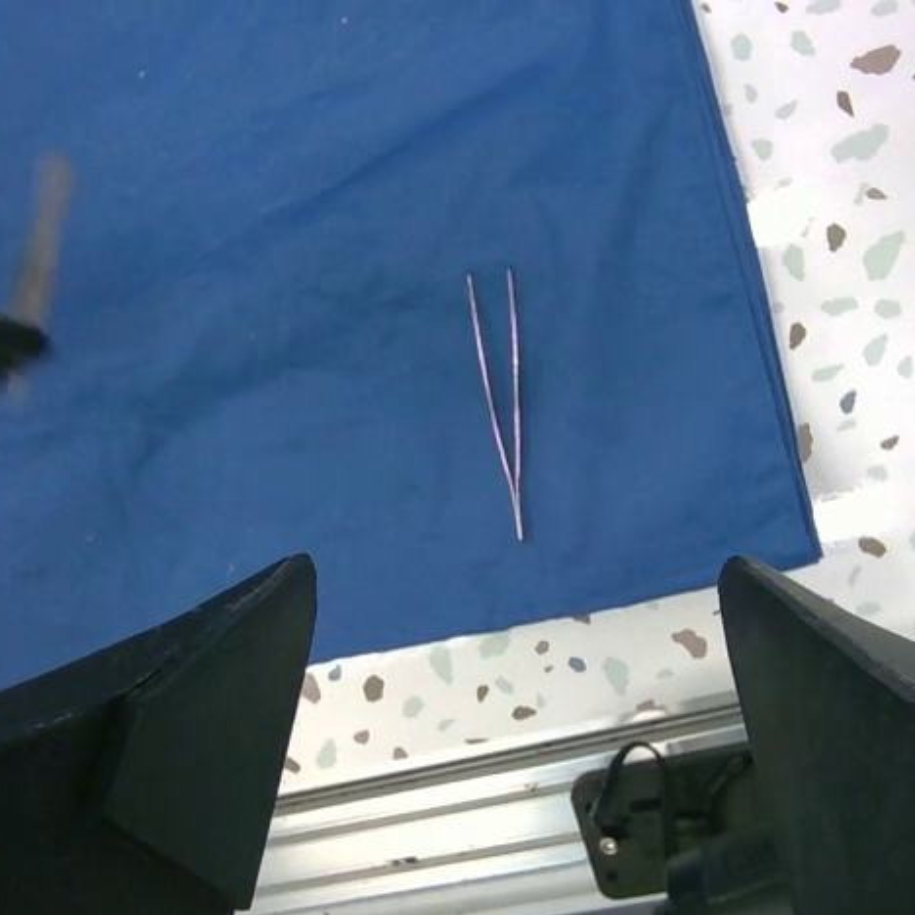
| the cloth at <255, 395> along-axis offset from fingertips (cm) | 22.0 |
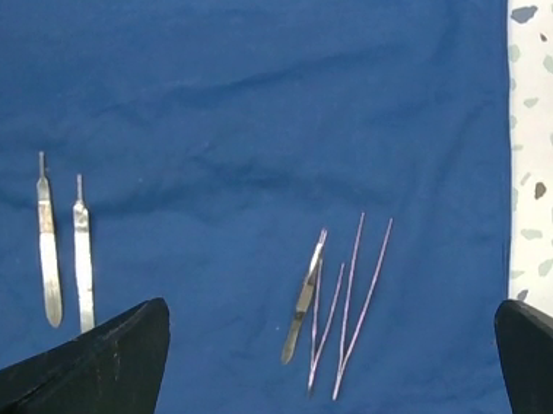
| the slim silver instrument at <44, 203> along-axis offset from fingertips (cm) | 18.6 |
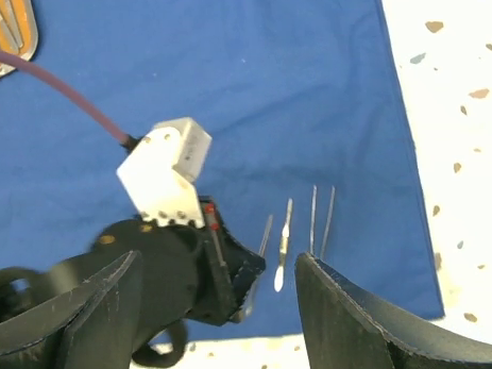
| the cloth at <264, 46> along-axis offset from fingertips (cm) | 38.7 |
